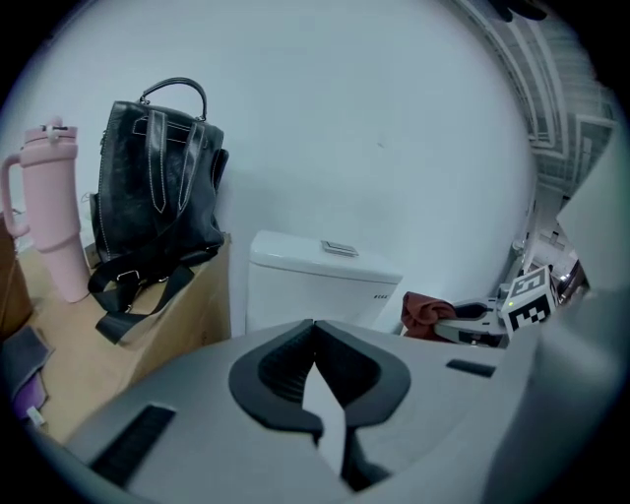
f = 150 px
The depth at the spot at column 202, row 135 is 19 cm.
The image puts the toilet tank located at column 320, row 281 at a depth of 28 cm.
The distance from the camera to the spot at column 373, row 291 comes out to 33 cm.
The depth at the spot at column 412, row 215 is 51 cm.
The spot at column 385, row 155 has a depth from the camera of 41 cm.
